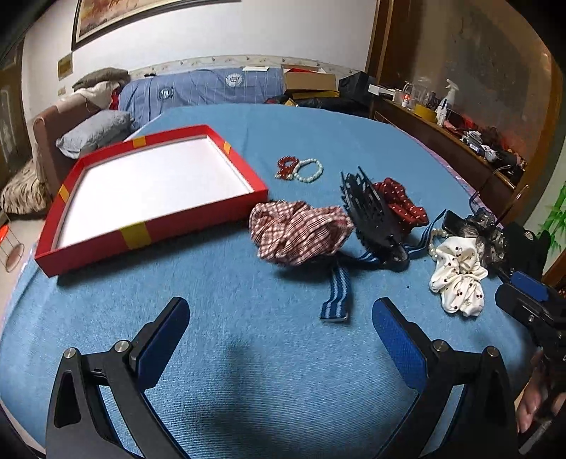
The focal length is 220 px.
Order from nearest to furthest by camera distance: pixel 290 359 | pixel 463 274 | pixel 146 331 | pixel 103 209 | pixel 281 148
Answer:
1. pixel 146 331
2. pixel 290 359
3. pixel 463 274
4. pixel 103 209
5. pixel 281 148

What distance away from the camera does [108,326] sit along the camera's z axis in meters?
0.122

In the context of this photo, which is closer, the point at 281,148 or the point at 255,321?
the point at 255,321

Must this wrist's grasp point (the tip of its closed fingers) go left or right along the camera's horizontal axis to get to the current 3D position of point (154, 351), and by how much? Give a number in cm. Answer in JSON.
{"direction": "left", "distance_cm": 4.9}

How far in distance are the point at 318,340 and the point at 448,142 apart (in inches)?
33.96

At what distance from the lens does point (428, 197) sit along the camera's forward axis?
1.080ft

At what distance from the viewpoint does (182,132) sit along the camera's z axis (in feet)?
1.134

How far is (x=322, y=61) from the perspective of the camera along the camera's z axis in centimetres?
139.8

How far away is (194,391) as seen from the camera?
0.358ft

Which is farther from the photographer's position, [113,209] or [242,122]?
[242,122]

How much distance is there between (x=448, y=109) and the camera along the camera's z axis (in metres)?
0.703

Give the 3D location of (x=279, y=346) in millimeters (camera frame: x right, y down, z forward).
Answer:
(-1, 78, 143)

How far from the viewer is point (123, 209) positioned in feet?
0.680

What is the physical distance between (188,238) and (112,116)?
5.927ft

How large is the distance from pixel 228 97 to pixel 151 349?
5.642 feet

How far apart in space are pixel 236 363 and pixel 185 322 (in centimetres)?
5.3

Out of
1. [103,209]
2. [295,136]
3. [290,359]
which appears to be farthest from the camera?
[295,136]

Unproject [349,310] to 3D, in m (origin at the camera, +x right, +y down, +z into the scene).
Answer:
(0.057, 0.061, 0.168)

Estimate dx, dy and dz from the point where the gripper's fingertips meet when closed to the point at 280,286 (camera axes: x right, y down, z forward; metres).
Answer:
(-0.001, 0.006, 0.048)

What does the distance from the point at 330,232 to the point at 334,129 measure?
459 millimetres

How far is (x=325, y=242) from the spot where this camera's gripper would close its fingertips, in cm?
5.4

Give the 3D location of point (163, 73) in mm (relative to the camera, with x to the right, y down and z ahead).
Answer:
(-1070, -1486, 1335)

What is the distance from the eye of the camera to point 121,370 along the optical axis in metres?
0.047

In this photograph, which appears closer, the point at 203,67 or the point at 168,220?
the point at 168,220

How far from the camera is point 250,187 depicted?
25.4 centimetres

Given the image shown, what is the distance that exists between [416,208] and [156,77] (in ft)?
6.873

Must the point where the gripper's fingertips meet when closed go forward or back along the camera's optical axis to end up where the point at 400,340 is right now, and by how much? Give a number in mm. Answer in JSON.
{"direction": "back", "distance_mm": 57}
